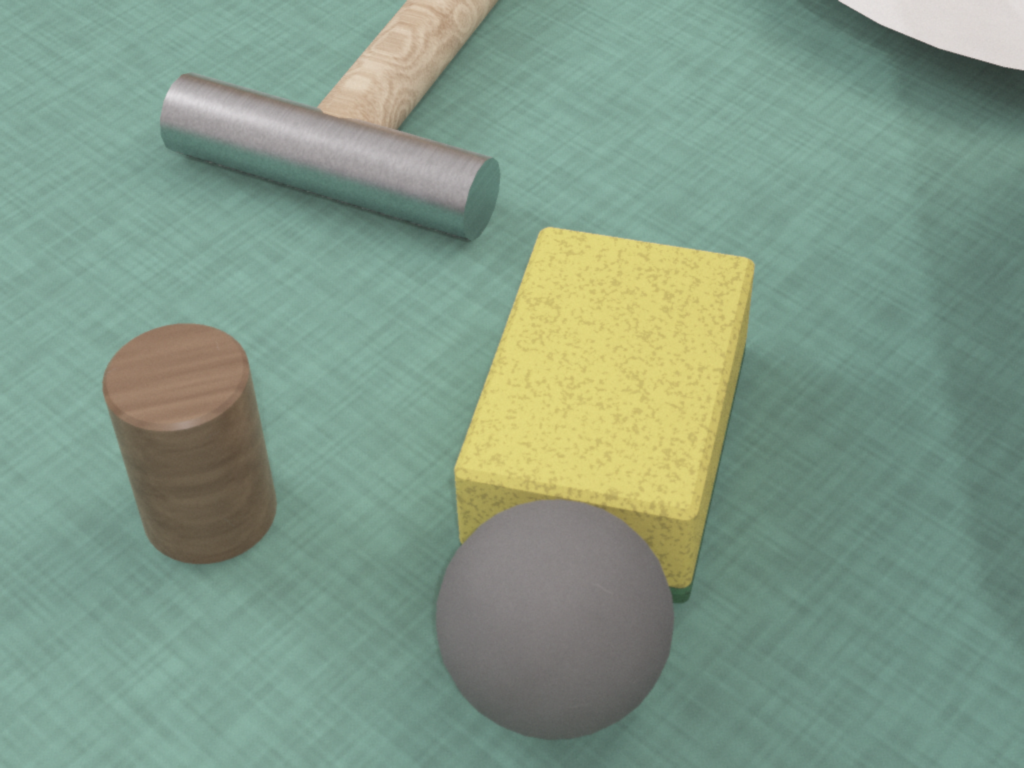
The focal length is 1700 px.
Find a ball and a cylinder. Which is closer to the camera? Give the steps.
Ball: pixel (554, 619), depth ≈ 37.8 cm
Cylinder: pixel (192, 441), depth ≈ 41.7 cm
Depths: 37.8 < 41.7
Answer: ball
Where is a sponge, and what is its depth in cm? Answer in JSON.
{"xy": [613, 390], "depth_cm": 44.1}
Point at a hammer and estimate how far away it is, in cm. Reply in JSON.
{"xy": [352, 128], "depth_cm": 53.5}
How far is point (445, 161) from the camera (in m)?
0.523
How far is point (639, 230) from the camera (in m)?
0.539
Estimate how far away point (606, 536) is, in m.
0.391
